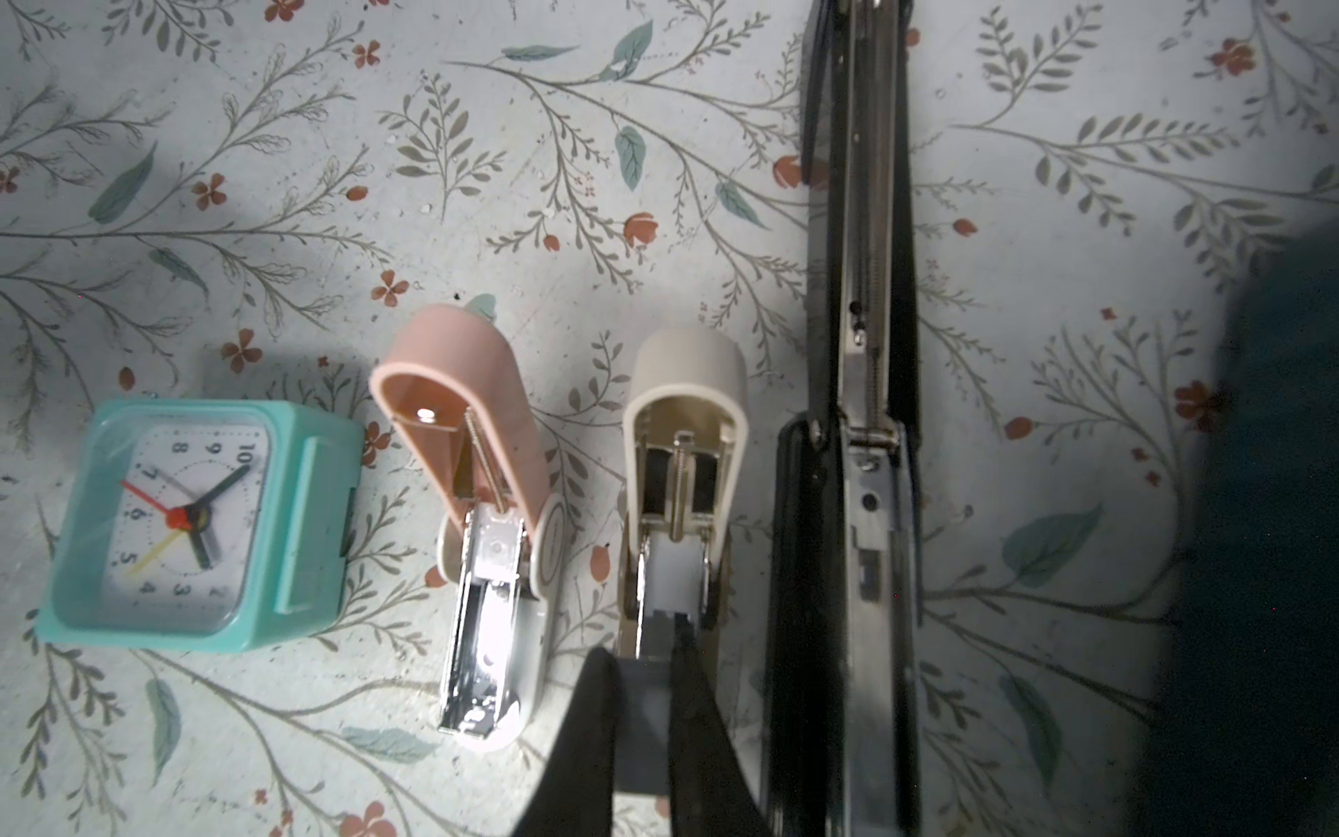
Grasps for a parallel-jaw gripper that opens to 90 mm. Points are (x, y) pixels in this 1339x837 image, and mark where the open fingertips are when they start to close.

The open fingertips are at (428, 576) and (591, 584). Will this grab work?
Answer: Yes

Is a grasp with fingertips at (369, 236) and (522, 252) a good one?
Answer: No

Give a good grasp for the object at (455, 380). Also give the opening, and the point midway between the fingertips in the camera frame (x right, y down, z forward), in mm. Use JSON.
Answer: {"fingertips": [[382, 458], [577, 474]], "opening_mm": 46, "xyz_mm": [-37, 12, 106]}

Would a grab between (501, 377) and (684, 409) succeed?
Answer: No

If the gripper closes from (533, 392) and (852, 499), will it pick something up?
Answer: No

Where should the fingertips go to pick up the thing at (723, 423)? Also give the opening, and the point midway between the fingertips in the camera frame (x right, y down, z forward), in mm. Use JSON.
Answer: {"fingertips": [[598, 446], [771, 491]], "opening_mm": 39, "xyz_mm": [8, 13, 104]}

